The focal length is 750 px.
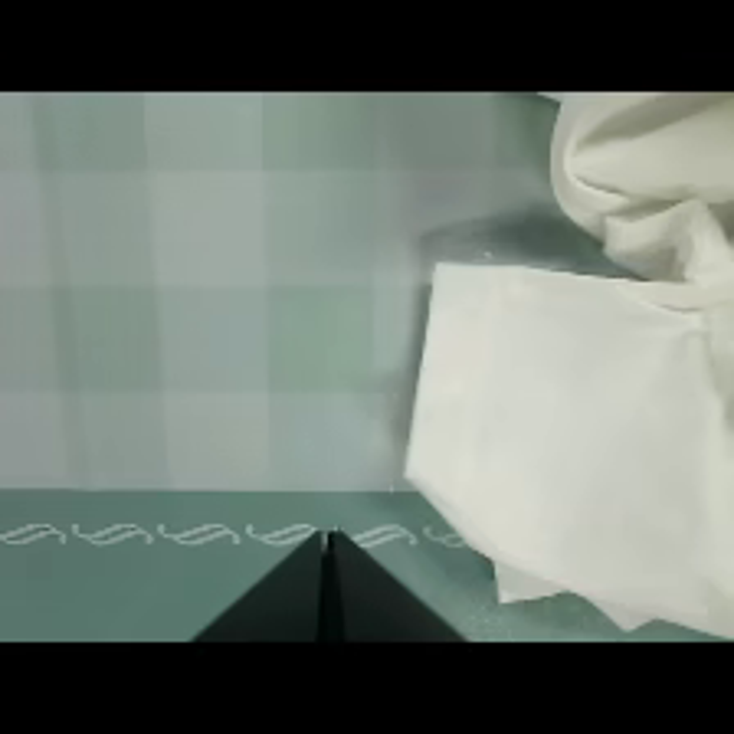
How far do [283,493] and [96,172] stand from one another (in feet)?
0.468

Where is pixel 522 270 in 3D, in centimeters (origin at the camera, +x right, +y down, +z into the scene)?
(7.6, -5.1, 27.9)

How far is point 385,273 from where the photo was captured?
0.281 meters

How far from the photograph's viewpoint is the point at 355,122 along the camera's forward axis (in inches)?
10.65

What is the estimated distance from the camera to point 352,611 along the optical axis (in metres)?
0.149

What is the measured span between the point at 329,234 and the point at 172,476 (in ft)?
0.381

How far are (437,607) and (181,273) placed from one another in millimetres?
174

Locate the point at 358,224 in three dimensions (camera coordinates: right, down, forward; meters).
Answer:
(0.015, -0.068, 0.278)

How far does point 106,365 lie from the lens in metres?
0.293

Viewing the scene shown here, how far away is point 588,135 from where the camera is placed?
0.883 feet

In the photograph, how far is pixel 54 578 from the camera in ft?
1.052

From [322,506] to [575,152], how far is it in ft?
0.542

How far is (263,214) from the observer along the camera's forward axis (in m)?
0.277

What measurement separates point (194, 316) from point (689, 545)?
0.211m

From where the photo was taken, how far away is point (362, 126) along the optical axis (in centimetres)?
27.1

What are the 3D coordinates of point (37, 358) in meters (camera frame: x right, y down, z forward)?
(-0.110, -0.019, 0.293)

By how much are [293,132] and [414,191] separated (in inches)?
1.93

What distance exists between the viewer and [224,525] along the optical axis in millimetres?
313
